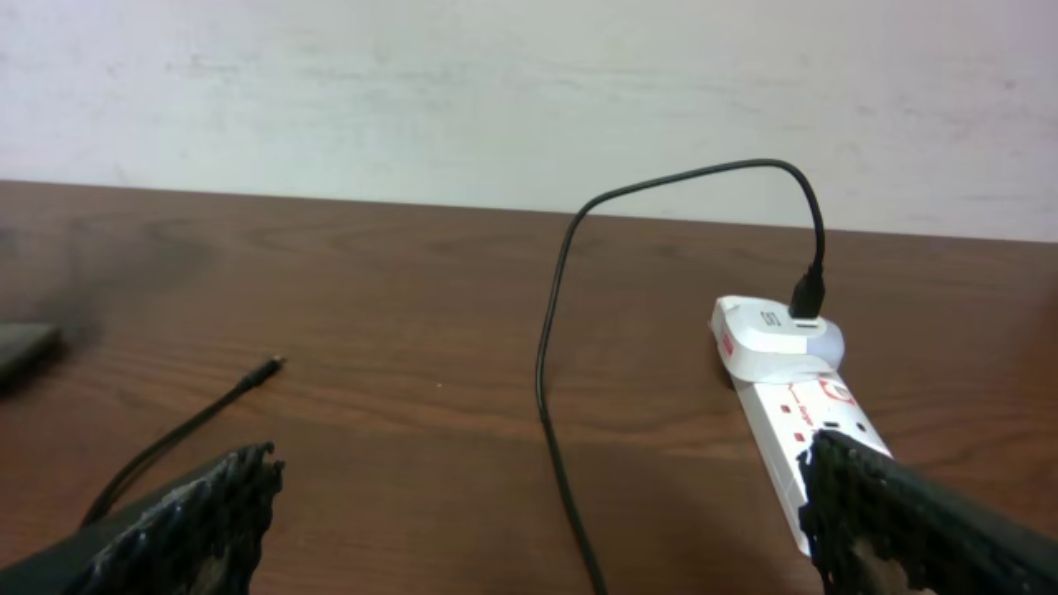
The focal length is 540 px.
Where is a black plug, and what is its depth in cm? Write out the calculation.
Position in the image: (805, 303)
Edges: (802, 318), (815, 267)
Apparent size = sqrt((815 - 802)^2 + (318 - 267)^2) = 53 px
Real size ≈ 3.5 cm
Depth = focal length * real size / apparent size = 540 * 3.5 / 53 = 35.7 cm
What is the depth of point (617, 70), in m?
0.53
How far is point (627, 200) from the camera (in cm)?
60.0
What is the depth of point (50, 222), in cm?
56.5
